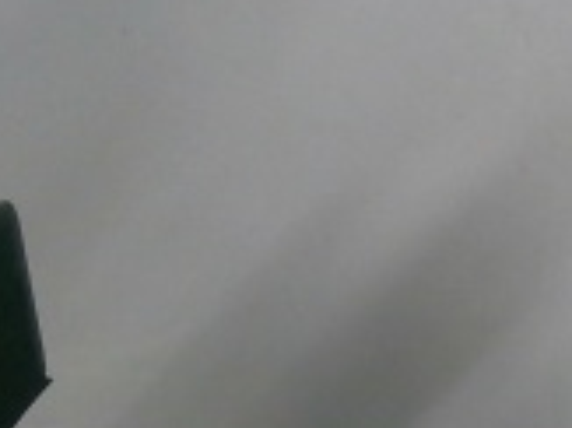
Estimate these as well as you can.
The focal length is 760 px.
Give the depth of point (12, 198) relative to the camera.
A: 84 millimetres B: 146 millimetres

B: 146 millimetres

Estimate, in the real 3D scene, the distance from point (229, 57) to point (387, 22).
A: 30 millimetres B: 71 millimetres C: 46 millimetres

A: 30 millimetres

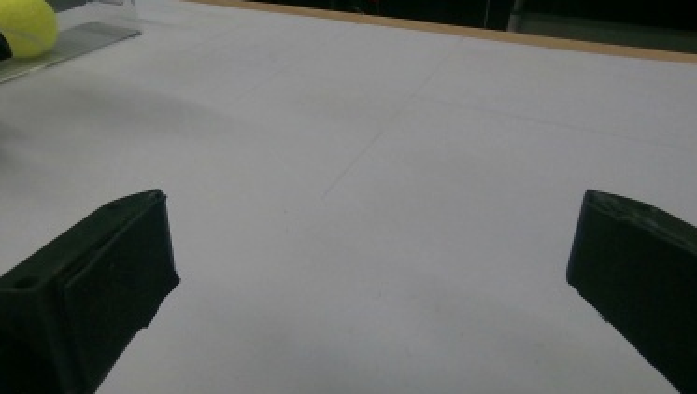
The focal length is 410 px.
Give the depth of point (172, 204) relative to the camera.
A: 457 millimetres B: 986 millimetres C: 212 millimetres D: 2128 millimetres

C: 212 millimetres

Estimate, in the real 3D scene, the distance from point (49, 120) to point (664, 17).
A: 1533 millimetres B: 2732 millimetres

A: 1533 millimetres

